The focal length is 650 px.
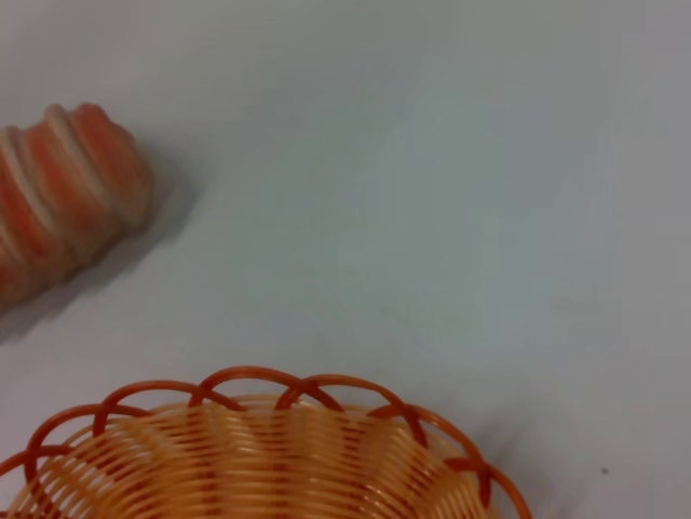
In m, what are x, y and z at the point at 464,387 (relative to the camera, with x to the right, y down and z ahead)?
(0.041, 0.046, 0.238)

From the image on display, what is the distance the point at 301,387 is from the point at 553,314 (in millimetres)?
100

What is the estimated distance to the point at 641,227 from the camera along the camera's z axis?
25.3cm

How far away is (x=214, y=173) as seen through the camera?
0.29 m

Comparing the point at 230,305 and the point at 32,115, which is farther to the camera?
the point at 32,115

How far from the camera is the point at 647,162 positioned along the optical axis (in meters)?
0.26

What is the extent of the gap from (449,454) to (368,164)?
0.13 metres

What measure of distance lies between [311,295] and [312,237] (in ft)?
0.09

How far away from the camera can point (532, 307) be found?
0.25 metres

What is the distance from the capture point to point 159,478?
0.22 m

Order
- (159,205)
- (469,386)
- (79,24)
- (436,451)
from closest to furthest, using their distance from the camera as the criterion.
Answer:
1. (436,451)
2. (469,386)
3. (159,205)
4. (79,24)

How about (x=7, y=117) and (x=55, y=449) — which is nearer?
(x=55, y=449)

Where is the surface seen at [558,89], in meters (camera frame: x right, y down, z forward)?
(0.089, -0.074, 0.283)

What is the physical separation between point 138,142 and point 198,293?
0.08m

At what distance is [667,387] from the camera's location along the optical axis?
0.751ft

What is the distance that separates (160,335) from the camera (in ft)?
0.86

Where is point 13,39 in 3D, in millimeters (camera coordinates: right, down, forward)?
(-175, -114, 340)

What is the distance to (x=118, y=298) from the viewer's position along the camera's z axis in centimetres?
27.2

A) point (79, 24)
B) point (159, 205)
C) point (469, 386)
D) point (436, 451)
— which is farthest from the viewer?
point (79, 24)

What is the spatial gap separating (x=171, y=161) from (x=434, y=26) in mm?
137

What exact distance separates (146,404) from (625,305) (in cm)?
18.3

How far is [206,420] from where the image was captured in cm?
21.6

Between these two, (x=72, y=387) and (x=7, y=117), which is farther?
(x=7, y=117)
